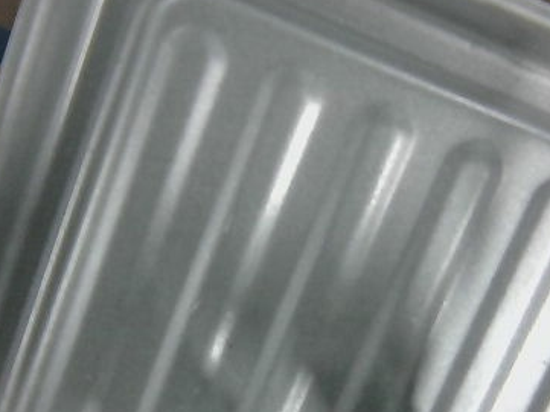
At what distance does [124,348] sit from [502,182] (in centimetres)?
8.7

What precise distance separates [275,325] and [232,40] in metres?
0.06

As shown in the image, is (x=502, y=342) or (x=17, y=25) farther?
(x=502, y=342)

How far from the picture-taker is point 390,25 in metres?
0.14

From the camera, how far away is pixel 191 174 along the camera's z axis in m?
0.14

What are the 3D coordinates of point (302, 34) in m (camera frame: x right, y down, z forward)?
(0.005, -0.034, 0.142)

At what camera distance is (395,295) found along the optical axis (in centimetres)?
15.0

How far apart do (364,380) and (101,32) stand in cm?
9.0

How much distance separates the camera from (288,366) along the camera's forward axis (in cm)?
15.2

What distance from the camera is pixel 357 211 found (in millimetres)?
147

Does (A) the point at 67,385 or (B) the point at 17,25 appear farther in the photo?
(A) the point at 67,385

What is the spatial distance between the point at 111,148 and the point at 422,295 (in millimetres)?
71

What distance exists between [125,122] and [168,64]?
0.047 feet

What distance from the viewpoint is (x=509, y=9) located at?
0.14m

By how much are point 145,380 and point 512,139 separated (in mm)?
93

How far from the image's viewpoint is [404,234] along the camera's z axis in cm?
14.8

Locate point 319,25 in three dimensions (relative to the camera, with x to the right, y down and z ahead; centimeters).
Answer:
(0.9, -3.5, 14.1)

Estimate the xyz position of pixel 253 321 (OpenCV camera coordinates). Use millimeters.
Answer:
(-5, 25, 150)

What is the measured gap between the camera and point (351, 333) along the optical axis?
0.496 ft

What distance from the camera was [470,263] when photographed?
0.15 meters
